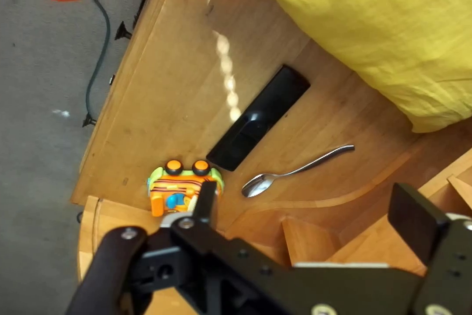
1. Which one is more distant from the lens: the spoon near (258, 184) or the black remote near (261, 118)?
the spoon
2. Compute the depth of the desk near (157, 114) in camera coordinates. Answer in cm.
roughly 45.9 centimeters
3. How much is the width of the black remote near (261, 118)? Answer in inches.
roughly 1.8 inches
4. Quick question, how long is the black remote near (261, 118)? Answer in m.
roughly 0.190 meters
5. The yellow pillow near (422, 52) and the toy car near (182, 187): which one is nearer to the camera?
the yellow pillow
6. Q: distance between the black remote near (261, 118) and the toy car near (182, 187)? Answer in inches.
roughly 6.4 inches
